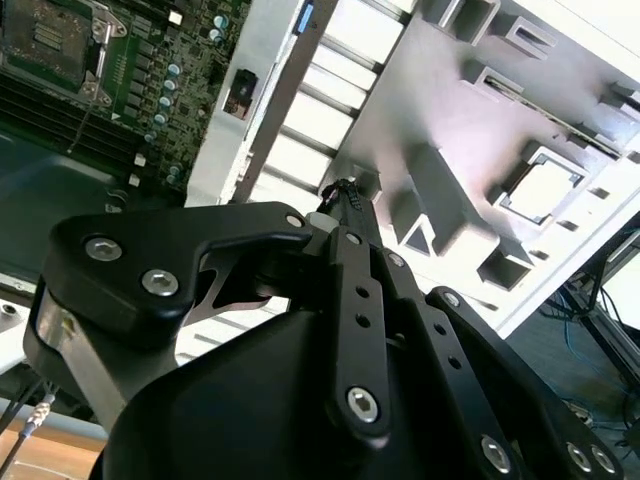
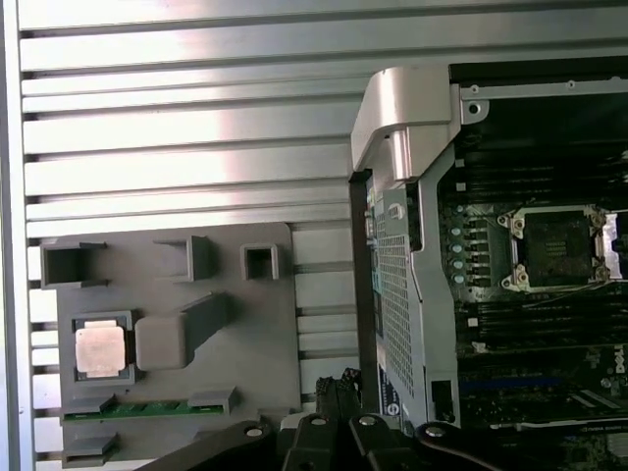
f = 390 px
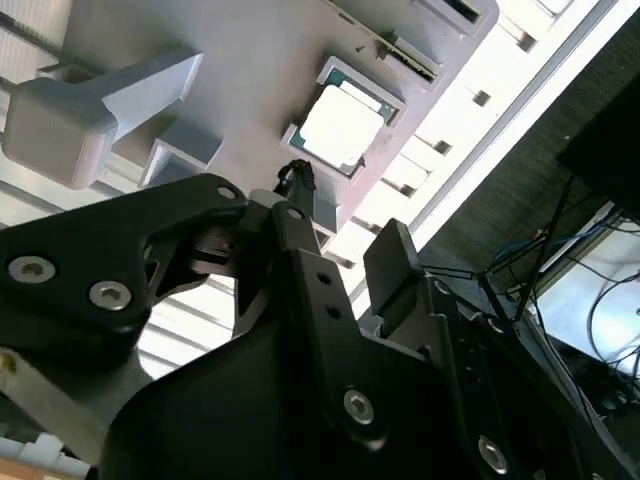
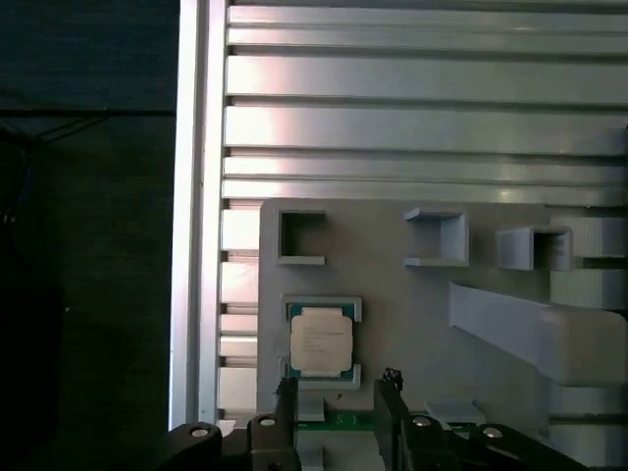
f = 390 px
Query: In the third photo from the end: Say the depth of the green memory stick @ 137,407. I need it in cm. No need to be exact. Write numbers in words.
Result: thirty-four centimetres
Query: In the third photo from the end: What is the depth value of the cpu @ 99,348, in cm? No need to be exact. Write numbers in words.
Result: thirty-four centimetres
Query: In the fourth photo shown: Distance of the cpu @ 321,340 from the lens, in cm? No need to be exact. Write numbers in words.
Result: twenty-seven centimetres
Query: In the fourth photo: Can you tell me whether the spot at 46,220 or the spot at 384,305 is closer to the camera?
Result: the spot at 384,305
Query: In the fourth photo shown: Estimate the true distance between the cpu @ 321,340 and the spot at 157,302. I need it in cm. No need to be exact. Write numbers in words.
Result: ninety-seven centimetres
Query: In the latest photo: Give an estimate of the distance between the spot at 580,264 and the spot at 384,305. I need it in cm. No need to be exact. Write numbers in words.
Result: sixteen centimetres
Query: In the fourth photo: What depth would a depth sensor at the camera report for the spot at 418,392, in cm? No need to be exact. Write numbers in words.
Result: twenty-nine centimetres
